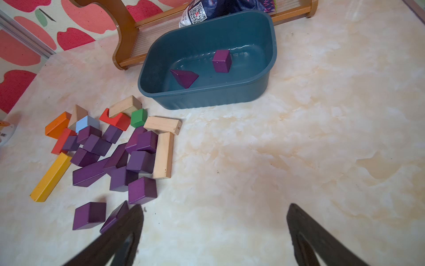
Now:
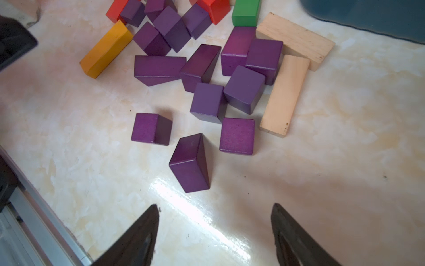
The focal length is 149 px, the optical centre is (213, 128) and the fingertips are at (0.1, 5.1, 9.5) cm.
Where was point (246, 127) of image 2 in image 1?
[140, 182]
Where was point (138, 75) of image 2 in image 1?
[76, 183]
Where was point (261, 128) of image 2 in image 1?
[155, 178]
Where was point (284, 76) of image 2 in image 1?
[159, 145]
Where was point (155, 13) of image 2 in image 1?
[84, 140]
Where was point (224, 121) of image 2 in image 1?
[129, 185]
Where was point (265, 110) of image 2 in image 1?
[154, 168]
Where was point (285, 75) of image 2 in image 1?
[160, 144]
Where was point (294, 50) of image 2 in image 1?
[162, 130]
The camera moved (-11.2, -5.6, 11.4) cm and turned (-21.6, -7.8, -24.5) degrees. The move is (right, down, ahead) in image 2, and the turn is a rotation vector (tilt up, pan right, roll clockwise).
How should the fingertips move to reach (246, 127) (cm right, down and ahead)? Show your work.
Match in image 1: (140, 182)
Lens distortion: small
With the camera's turn undone = (140, 182) rotated by (21.6, 7.8, 24.5) degrees = (162, 96)
Disparity in x = 162 − 246 = -84 px
Pixels from centre = 162 − 213 = -51 px
Depth = (focal length × move right − pixels from centre × move ahead) / disparity = (149 × (-11.2) − (-51) × 11.4) / (-84) = (-1668.8 − (-581.4)) / (-84) = -1087.4 / (-84) = 12.9 cm
Right of the camera = (x − centre x) × depth / focal length = (246 − 213) × 12.9 / 149 = 2.9 cm
Down from the camera = (y − centre y) × depth / focal length = (127 − 128) × 12.9 / 149 = -0.1 cm
Offset = (right, down, depth) − fingertips = (2.9, -0.1, 12.9) − (0.1, 5.1, 9.5) = (2.8, -5.2, 3.4) cm
If I closed now, would that point be between the fingertips? no
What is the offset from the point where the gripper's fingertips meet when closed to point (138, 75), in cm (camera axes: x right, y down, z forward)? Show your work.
Match in image 1: (76, 183)
Lens distortion: small
With the camera's turn undone = (76, 183) rotated by (21.6, 7.8, 24.5) degrees = (111, 73)
Disparity in x = 111 − 138 = -27 px
Pixels from centre = 111 − 213 = -102 px
Depth = (focal length × move right − pixels from centre × move ahead) / disparity = (149 × (-11.2) − (-102) × 11.4) / (-27) = (-1668.8 − (-1162.8)) / (-27) = -506 / (-27) = 18.7 cm
Right of the camera ≈ -9.4 cm
Down from the camera ≈ -6.1 cm
Offset = (right, down, depth) − fingertips = (-9.4, -6.1, 18.7) − (0.1, 5.1, 9.5) = (-9.5, -11.2, 9.2) cm
If I closed now, would that point be between the fingertips? no
